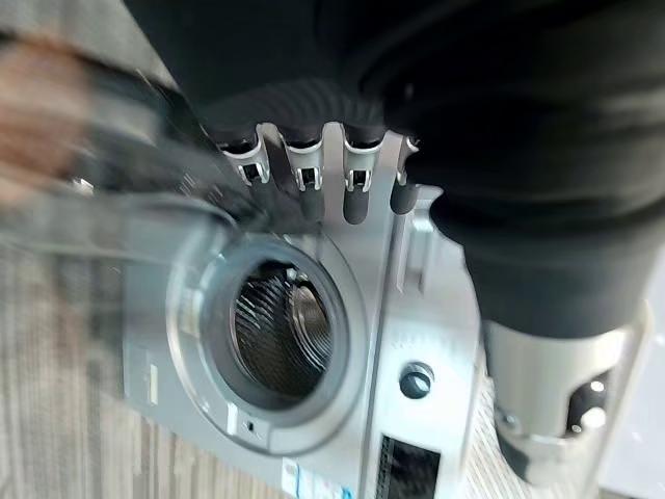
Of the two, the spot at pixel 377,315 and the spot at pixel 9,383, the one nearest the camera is the spot at pixel 377,315.
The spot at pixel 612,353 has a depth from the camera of 4.9 inches.
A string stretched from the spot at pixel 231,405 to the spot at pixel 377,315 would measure 14.7 inches.
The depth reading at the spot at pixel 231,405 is 25.0 inches.
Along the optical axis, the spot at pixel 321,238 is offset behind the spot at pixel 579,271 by 17.3 inches.
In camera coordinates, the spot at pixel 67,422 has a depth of 27.4 inches.
